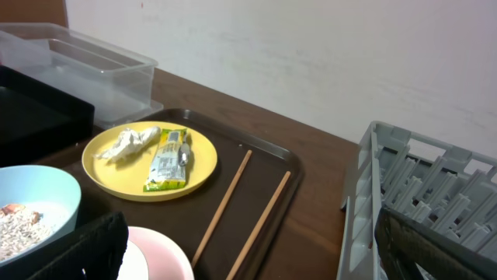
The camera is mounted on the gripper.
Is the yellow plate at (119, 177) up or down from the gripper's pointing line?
Down.

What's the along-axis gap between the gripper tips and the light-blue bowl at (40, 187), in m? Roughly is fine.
Roughly 0.15 m.

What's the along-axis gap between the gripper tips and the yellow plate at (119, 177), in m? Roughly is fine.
Roughly 0.21 m.

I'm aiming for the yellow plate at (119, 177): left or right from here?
Left.

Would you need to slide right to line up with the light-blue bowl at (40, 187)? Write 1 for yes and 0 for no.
0

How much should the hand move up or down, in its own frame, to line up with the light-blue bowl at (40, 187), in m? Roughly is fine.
Down by 0.09 m.

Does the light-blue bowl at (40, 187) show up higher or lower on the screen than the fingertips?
Higher.

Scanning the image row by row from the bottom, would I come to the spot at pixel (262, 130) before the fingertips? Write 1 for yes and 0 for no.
0.

